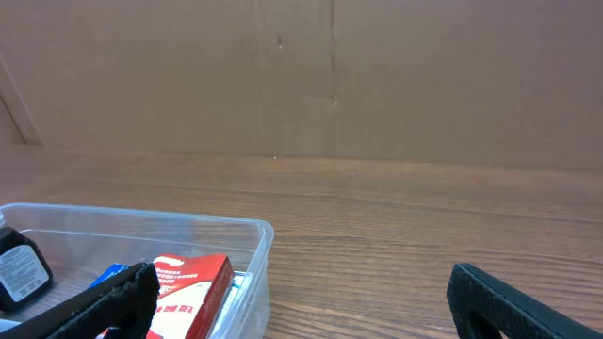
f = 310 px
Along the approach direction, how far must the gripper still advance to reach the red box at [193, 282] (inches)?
4.6 inches

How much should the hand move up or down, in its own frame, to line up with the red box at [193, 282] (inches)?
Down 4.6 inches

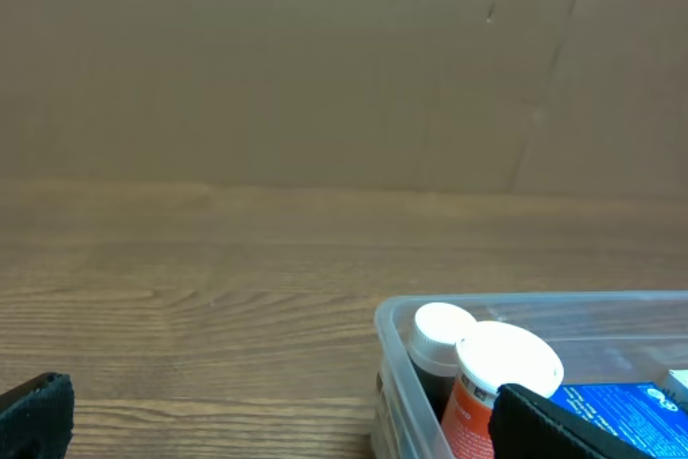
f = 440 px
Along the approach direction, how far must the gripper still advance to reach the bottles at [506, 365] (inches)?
1.7 inches

